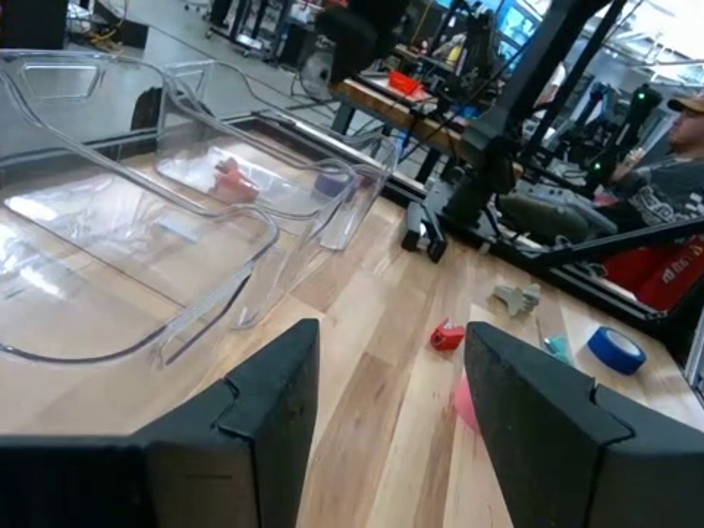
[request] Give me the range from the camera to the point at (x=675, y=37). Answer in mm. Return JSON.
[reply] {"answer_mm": 3670}
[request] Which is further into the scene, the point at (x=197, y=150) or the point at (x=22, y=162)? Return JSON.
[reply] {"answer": "point at (x=197, y=150)"}
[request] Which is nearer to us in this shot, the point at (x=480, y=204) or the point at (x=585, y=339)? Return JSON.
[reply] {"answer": "point at (x=585, y=339)"}
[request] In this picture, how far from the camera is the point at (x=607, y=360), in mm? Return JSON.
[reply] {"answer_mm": 576}
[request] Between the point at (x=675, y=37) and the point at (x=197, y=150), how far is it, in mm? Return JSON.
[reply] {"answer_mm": 4399}
